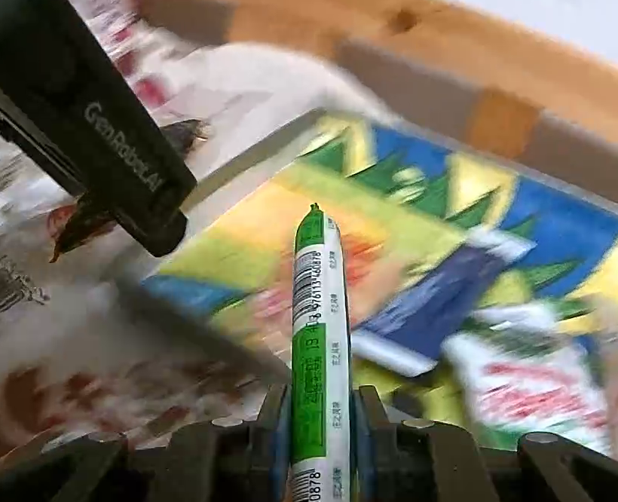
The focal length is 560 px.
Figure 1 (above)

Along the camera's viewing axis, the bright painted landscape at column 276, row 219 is 15.9 in out.
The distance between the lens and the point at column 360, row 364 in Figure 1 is 11.1 in.
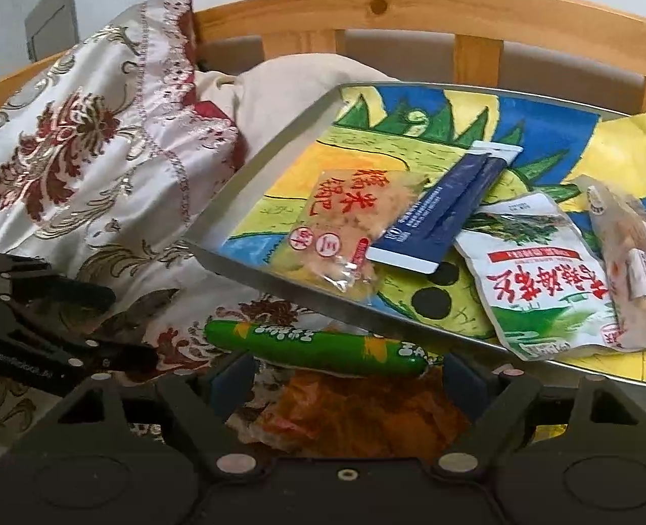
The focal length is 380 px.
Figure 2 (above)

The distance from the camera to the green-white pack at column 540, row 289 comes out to 6.8 in.
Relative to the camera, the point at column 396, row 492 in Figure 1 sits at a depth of 3.5 in.
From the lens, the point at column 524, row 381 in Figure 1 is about 10.5 in away.
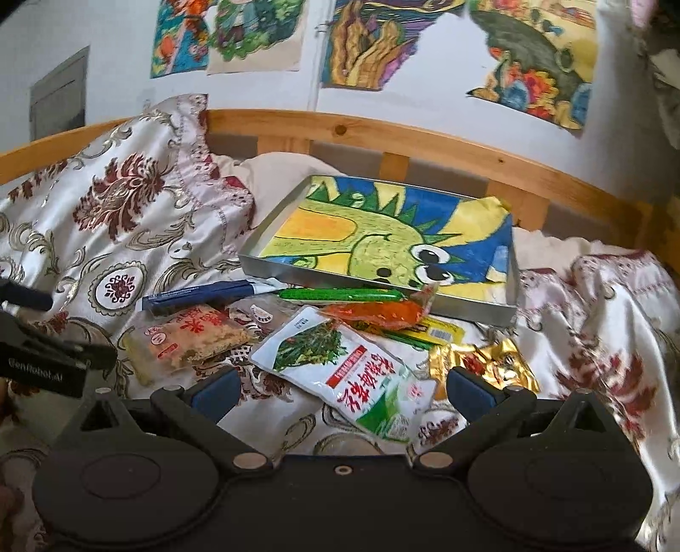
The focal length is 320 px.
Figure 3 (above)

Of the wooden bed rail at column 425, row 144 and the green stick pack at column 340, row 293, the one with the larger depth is the wooden bed rail.
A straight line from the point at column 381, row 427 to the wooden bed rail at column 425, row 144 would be 17.9 in long.
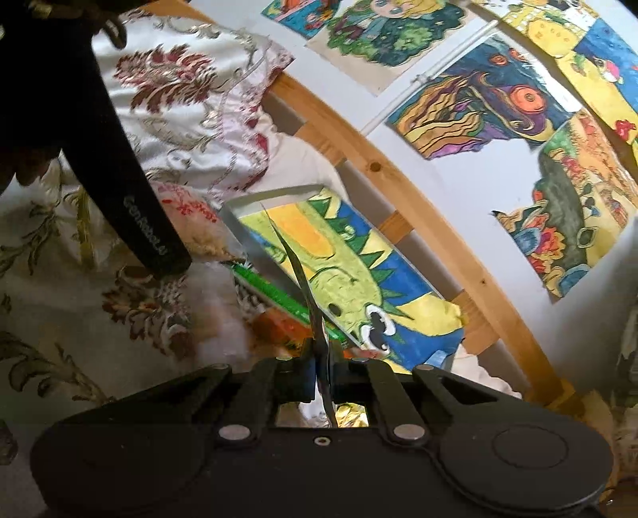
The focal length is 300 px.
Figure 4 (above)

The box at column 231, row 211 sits 13.3 in from the camera.
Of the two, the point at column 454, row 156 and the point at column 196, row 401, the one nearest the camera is the point at column 196, row 401.
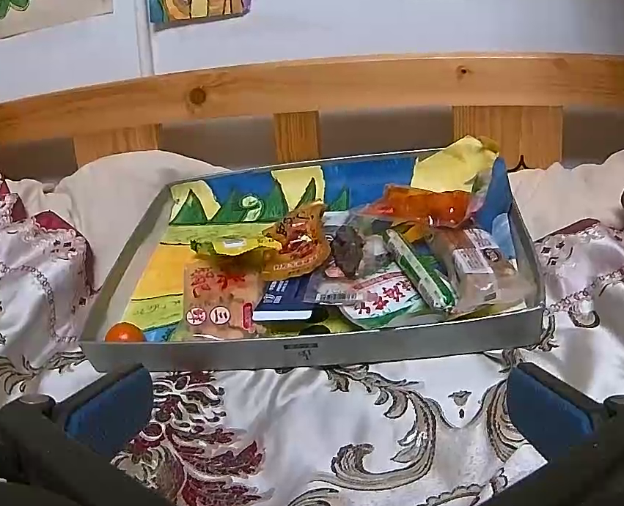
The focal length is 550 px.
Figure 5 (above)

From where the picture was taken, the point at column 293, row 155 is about 23.3 in away.
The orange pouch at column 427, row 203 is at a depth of 17.7 in.
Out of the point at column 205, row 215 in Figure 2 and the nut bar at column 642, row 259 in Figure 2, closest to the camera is the nut bar at column 642, row 259 in Figure 2.
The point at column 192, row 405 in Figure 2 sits 3.0 in from the camera.
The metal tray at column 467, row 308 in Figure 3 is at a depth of 13.2 in.
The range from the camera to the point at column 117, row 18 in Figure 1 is 19.6 in.
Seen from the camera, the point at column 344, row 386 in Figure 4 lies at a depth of 3.7 in.
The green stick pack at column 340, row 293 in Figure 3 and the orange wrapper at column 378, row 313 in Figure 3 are 2.3 in apart.
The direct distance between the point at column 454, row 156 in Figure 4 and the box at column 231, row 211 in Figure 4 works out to 17.7 in.
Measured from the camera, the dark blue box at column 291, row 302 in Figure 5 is 16.3 in away.
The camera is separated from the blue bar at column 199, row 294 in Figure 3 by 12.9 in.
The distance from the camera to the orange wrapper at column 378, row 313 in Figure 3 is 12.1 in.
